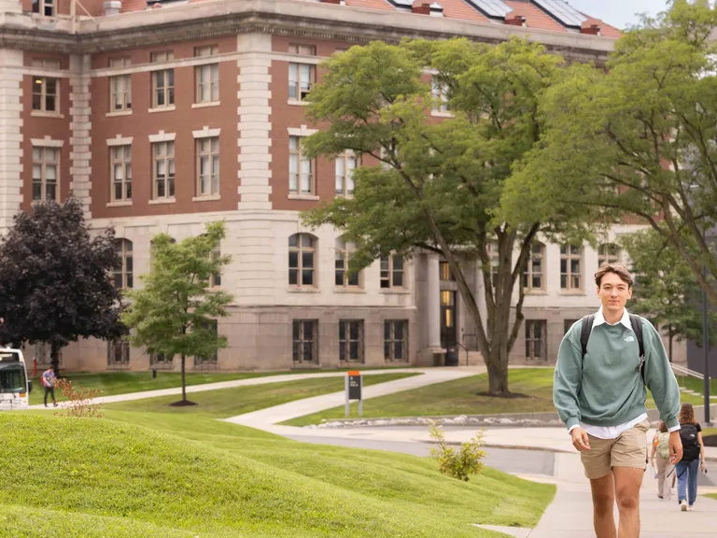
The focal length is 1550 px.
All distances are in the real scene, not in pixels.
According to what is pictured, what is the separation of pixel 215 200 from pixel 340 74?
15.5 meters

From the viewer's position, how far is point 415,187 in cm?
6005

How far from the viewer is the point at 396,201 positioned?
6082 cm

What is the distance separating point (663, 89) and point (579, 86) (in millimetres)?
5167

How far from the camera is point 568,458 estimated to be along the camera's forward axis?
42167mm

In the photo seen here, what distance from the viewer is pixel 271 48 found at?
2839 inches

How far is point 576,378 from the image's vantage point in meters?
10.5

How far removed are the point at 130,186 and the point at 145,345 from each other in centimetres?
1381

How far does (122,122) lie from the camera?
75.9 metres

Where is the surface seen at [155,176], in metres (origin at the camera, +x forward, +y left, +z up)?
(75.31, 9.81, 4.49)

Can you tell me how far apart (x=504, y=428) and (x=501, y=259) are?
8068mm

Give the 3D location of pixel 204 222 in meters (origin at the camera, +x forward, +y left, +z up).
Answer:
(72.87, 7.19, 2.16)

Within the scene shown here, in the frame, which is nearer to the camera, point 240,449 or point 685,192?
point 240,449

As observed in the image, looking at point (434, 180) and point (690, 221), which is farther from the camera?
point (434, 180)

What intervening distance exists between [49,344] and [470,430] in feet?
78.0

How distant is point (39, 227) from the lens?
225ft

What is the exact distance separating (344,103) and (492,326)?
10781mm

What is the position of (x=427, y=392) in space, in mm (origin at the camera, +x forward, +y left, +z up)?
(62616, -2770, -4992)

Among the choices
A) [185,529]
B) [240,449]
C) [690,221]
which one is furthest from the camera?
[690,221]

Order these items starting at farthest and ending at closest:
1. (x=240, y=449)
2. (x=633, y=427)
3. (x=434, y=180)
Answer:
(x=434, y=180), (x=240, y=449), (x=633, y=427)

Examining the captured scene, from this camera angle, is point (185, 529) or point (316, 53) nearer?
point (185, 529)

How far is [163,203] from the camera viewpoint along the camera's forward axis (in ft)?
245

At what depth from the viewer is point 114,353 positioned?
248ft
